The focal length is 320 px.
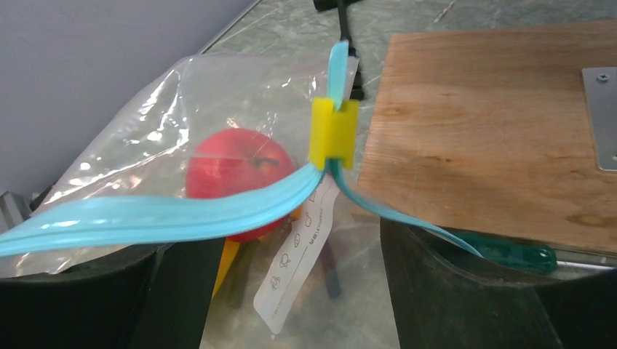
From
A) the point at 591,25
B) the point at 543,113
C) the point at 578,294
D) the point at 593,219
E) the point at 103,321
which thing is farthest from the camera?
the point at 591,25

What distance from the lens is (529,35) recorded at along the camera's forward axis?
30.2 cm

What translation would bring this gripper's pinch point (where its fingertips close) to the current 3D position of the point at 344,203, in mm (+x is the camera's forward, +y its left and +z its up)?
(131, -33, -9)

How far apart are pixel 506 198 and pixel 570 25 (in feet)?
0.65

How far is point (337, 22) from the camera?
1.362 feet

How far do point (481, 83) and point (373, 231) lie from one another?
17.0 centimetres

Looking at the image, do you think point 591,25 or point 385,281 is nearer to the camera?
point 385,281

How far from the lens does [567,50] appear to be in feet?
0.92

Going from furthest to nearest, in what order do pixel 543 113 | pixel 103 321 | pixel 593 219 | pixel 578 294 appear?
pixel 543 113 → pixel 593 219 → pixel 103 321 → pixel 578 294

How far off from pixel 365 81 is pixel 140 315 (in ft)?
1.05

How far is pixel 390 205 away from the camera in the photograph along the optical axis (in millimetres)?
255

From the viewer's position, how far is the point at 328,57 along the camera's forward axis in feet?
1.25

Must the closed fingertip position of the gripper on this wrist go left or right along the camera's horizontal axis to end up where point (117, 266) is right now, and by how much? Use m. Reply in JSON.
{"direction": "left", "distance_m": 0.042}

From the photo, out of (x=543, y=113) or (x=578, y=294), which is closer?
(x=578, y=294)

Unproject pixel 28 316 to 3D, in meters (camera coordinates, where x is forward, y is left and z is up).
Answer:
(0.049, 0.045, -0.023)

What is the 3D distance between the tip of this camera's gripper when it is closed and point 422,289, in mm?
71

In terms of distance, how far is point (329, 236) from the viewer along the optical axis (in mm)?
269

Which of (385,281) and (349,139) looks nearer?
(349,139)

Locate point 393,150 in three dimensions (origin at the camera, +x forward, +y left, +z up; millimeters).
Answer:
(280, -71, 20)

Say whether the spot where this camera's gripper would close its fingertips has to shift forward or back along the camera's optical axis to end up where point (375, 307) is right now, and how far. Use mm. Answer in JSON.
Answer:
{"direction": "forward", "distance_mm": 82}

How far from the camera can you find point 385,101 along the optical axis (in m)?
0.31

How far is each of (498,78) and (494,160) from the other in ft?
0.29

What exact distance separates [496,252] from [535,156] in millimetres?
88

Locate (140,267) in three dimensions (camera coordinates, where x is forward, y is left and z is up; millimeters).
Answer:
(77, 43, -23)

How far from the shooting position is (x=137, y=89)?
1.596 feet

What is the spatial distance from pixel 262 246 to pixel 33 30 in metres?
0.38

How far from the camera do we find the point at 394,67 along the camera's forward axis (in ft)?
1.08
